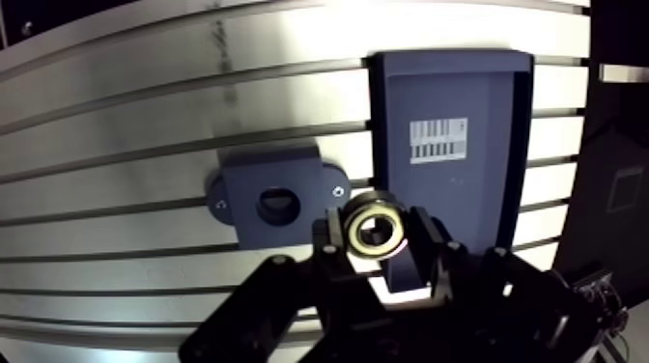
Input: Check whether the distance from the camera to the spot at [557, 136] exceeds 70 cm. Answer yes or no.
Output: No.
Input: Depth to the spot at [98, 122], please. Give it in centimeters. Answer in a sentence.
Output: The range from the camera to the spot at [98, 122] is 27.1 cm.
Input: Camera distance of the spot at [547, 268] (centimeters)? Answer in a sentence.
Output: The z-distance from the camera to the spot at [547, 268] is 37.1 cm.
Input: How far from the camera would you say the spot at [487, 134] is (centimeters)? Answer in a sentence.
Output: From where the picture was taken, the spot at [487, 134] is about 28.7 cm away.
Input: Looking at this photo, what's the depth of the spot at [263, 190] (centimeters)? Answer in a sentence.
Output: The camera depth at the spot at [263, 190] is 27.9 cm.
